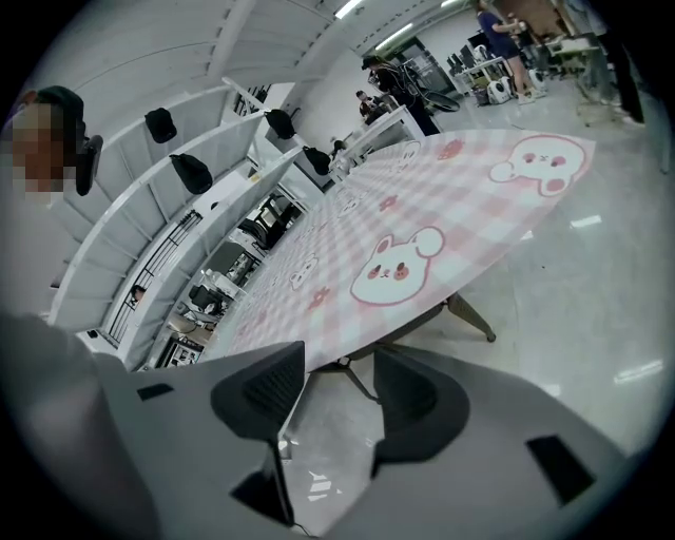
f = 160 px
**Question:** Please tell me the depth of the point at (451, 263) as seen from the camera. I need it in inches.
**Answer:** 3.4

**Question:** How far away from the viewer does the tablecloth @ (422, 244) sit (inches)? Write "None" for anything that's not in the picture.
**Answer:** 4.5

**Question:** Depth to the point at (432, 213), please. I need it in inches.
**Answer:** 5.0

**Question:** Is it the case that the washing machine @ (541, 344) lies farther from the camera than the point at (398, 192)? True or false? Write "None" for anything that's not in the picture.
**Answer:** None

